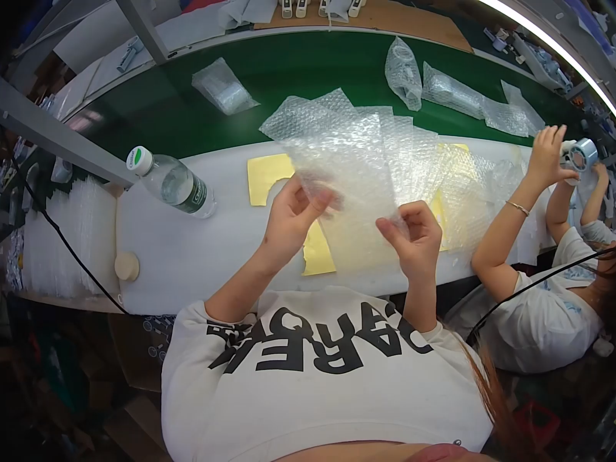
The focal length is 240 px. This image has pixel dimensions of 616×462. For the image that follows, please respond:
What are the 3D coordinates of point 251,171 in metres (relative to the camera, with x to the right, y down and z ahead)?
(-0.112, -0.117, 0.448)

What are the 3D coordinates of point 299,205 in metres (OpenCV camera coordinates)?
(-0.010, -0.032, 0.302)

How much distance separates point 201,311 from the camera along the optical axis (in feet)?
1.02

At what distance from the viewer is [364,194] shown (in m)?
0.25

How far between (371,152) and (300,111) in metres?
0.30

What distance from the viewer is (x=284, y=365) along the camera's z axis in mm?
209

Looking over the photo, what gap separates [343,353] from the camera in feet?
0.73

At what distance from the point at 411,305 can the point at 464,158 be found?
0.38 meters

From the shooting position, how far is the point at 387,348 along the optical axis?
0.749ft

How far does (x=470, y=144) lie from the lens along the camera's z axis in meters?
0.46

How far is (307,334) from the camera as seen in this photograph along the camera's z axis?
253 mm

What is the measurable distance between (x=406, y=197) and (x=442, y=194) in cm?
10.5

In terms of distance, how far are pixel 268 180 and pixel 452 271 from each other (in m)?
0.42

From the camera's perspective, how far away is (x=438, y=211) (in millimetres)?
430

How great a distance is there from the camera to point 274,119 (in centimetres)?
46.3

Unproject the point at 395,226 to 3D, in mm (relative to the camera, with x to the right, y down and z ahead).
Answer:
(101, -6, 262)
